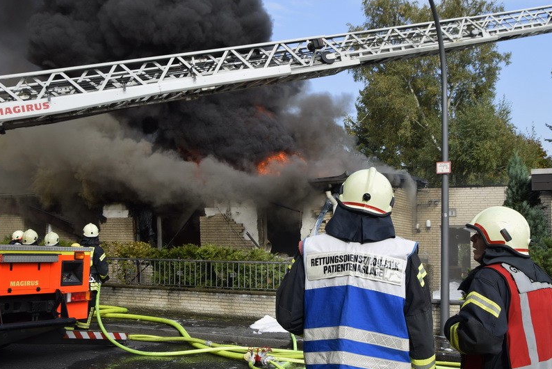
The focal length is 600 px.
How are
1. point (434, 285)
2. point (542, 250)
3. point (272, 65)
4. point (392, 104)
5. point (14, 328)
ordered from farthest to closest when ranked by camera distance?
point (392, 104) → point (434, 285) → point (272, 65) → point (542, 250) → point (14, 328)

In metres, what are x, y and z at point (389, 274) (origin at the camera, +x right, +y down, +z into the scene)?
(0.49, 0.39, 2.62)

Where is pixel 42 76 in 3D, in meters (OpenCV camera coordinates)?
(-6.13, -2.82, 15.72)

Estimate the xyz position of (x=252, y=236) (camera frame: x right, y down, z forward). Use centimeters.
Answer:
(-65, 139, 1618)

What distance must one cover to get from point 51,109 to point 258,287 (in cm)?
488

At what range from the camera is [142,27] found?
54.2 ft

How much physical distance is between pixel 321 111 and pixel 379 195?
17167mm

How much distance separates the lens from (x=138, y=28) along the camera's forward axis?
16.5 m

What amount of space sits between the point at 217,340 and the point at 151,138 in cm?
925

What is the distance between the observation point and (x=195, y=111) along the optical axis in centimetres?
1676

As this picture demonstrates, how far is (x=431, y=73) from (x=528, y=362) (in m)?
26.4

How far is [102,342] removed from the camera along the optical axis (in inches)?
317

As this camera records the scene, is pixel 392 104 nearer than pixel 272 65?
No

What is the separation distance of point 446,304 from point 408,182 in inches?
382

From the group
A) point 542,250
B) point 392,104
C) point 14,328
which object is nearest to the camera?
point 14,328

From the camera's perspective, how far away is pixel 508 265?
301 centimetres

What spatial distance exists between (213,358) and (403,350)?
5.53 m

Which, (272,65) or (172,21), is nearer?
(272,65)

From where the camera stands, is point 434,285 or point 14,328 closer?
point 14,328

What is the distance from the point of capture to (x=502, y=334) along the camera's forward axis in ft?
9.25

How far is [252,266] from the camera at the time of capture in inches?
453

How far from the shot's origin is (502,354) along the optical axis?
289 centimetres

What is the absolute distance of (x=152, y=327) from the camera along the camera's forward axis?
9.83 meters
